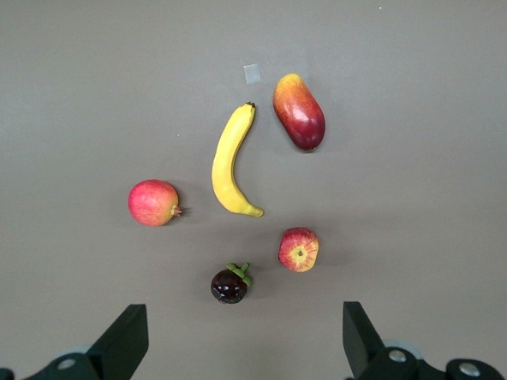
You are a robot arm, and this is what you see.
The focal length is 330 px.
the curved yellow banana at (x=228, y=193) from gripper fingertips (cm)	39
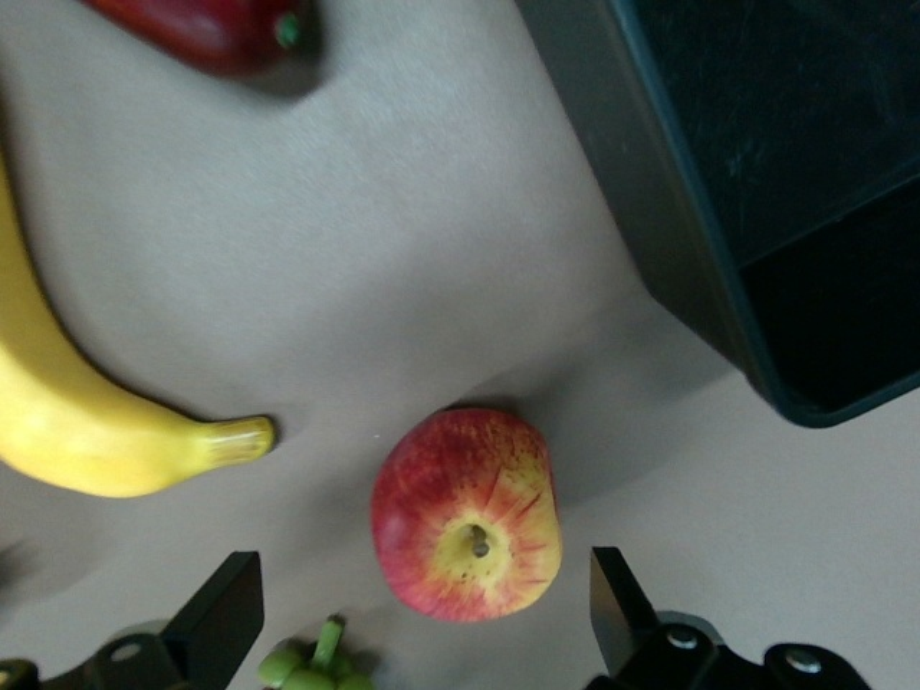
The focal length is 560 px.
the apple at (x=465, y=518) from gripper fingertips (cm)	2
